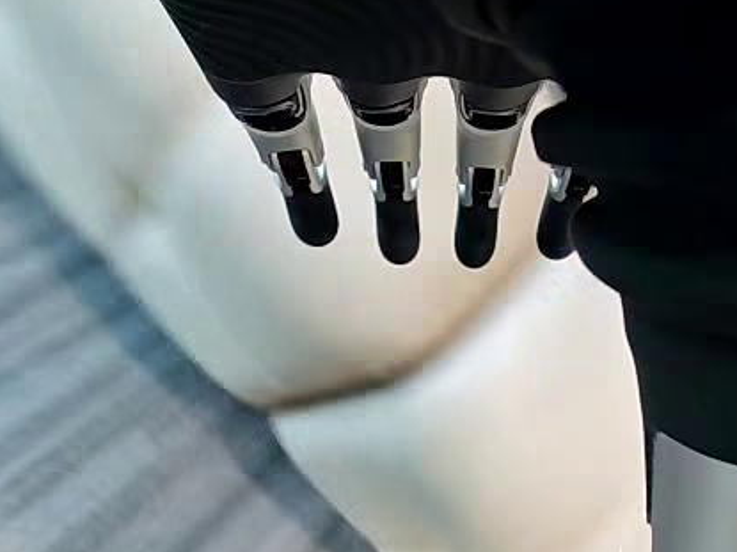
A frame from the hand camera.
pixel (544, 300) distance from lens: 41.6cm
more distant of pixel (217, 506) / pixel (583, 165): pixel (217, 506)
farther from viewpoint pixel (656, 442) vs pixel (478, 462): pixel (478, 462)
pixel (290, 162) camera depth: 15.5cm
3D distance between pixel (583, 165) and pixel (656, 442): 3.4cm
pixel (556, 311) depth from viewpoint: 41.9cm
distance pixel (290, 162) to pixel (217, 506): 57.9cm
